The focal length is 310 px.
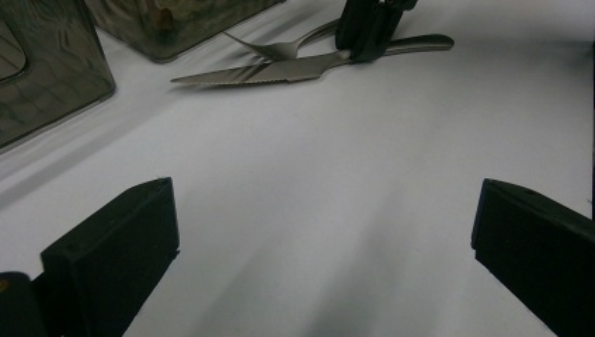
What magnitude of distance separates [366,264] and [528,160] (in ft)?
0.45

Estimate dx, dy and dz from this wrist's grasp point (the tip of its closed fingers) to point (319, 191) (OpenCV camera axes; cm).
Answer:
(0.2, 0.5, 4.4)

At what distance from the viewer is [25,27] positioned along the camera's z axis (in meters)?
0.13

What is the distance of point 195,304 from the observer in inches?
4.66

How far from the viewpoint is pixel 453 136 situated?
0.645 feet

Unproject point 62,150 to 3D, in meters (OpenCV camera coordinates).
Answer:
(-0.119, -0.009, 0.153)

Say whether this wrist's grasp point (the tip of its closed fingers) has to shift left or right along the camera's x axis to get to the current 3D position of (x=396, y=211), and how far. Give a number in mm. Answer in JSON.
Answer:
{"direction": "right", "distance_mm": 41}

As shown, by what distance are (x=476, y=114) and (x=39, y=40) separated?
0.839 feet

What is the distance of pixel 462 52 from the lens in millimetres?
266

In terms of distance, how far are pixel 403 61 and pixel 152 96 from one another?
189 millimetres

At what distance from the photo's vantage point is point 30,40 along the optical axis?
13.4 centimetres

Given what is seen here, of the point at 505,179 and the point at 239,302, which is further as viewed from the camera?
the point at 505,179

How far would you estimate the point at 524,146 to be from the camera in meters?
0.20

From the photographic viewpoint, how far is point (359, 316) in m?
0.12

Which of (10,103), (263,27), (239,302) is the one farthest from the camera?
(263,27)

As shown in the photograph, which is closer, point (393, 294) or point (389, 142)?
point (393, 294)

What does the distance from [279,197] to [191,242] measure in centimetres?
4.6

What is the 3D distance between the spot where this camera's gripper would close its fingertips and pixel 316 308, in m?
0.05

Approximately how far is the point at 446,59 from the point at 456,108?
6.4 cm

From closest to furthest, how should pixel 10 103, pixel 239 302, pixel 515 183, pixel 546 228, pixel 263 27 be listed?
pixel 546 228
pixel 239 302
pixel 10 103
pixel 515 183
pixel 263 27

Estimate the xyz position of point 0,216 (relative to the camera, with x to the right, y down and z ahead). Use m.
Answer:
(-0.127, 0.021, 0.129)

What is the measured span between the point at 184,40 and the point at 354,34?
122mm

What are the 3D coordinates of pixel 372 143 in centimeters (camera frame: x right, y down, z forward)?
(4.5, -1.5, 18.3)

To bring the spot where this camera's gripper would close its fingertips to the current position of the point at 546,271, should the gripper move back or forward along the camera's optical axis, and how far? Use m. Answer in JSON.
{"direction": "back", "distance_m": 0.046}

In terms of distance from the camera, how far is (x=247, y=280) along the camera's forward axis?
0.414 feet

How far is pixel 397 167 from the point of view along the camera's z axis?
174 mm

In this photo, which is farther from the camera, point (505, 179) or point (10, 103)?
point (505, 179)
